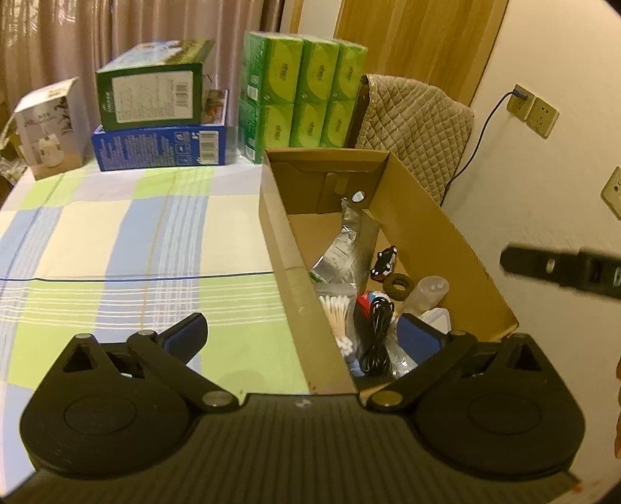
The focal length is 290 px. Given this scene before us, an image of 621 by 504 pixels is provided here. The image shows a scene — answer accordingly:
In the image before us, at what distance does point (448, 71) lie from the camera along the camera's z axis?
25.83 inches

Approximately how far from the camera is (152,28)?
961mm

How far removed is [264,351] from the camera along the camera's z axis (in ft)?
1.077

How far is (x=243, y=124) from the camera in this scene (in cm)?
54.9

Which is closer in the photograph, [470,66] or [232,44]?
[470,66]

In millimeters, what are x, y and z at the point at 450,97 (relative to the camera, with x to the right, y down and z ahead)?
(453, -456, 724)

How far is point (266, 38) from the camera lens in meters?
0.396

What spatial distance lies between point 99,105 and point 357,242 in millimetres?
518

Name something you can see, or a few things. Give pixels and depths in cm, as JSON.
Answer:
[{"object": "cotton swabs", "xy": [338, 314], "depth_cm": 30.3}, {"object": "open cardboard box", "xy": [435, 217], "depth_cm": 36.9}]

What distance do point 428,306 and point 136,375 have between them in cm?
34.3

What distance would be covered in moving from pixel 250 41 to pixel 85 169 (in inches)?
17.18

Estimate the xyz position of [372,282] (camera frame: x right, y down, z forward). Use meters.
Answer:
(0.103, 0.054, 0.422)

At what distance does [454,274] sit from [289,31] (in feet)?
3.147

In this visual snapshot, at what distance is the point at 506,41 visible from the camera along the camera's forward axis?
1.748 feet

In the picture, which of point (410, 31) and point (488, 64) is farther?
point (488, 64)

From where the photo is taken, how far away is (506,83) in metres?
0.593

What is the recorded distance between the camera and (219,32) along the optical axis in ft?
3.510

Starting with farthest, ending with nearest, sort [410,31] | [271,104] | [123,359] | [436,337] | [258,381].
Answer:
[410,31], [271,104], [258,381], [436,337], [123,359]
